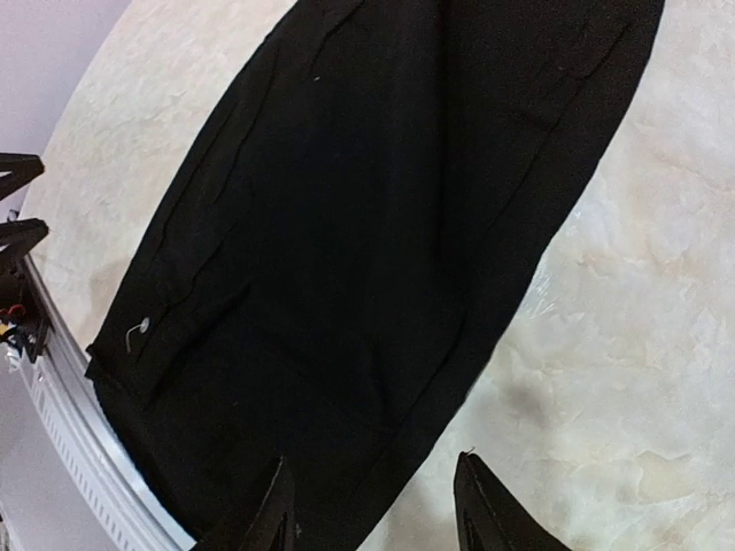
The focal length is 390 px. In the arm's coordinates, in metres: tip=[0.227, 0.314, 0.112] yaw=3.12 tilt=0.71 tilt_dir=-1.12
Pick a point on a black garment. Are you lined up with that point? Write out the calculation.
Black garment: at (363, 207)
Going straight down, the gripper lands at: (444, 416)
Offset right in the image ≈ -0.038 m
Offset up in the image ≈ 0.110 m
Image right, in the arm's axes = (cos(yaw), sin(yaw)) = (cos(3.12), sin(3.12)) = (-1.000, 0.022)
Image up, in the arm's axes = (-sin(yaw), cos(yaw)) = (-0.022, -1.000)
Move = offset right × image right + offset up × image up = -0.038 × (-1.000, 0.022) + 0.110 × (-0.022, -1.000) = (0.036, -0.111) m
New position = tip + move = (0.227, 0.314) + (0.036, -0.111) = (0.263, 0.203) m
Distance to move = √(0.036² + (-0.111)²) = 0.117 m
Lined up (within 0.02 m)? 0.117 ≥ 0.02, so no
